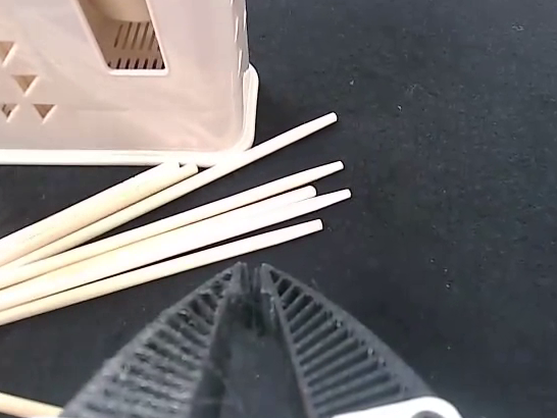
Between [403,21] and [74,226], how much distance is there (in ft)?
0.662

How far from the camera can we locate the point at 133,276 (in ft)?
0.621

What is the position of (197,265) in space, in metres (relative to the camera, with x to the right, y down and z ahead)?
(-0.033, 0.023, 0.190)

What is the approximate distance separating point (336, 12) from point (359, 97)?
65 millimetres

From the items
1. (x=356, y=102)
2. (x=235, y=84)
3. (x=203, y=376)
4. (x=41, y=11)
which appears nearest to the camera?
(x=203, y=376)

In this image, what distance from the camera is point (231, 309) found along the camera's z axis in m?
0.116

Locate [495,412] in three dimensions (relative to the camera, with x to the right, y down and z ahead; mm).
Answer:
(75, 71, 160)

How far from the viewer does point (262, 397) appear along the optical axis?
0.166 m

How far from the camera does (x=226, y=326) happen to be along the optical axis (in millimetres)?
112

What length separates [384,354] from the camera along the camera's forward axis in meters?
0.094

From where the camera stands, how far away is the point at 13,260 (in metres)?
0.196

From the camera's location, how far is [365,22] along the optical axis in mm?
261

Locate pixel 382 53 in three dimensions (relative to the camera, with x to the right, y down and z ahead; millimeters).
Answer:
(55, -83, 248)

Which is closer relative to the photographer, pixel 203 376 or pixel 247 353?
pixel 203 376

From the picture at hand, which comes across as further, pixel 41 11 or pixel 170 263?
pixel 170 263

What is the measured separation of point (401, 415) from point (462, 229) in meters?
0.132

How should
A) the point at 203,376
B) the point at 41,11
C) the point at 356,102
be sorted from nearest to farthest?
the point at 203,376, the point at 41,11, the point at 356,102

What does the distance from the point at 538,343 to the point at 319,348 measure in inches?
4.56

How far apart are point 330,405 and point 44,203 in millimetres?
175

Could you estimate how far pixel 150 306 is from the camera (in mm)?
185

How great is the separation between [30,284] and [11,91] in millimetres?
77

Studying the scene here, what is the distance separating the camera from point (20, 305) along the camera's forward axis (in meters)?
0.186

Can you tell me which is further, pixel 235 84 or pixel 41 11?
pixel 235 84
